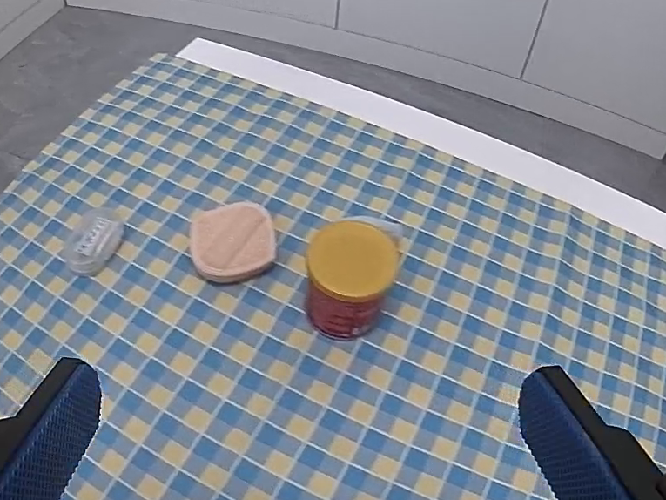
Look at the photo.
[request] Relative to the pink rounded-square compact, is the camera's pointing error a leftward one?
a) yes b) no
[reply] b
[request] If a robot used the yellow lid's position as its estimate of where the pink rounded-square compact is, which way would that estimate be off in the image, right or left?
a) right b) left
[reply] a
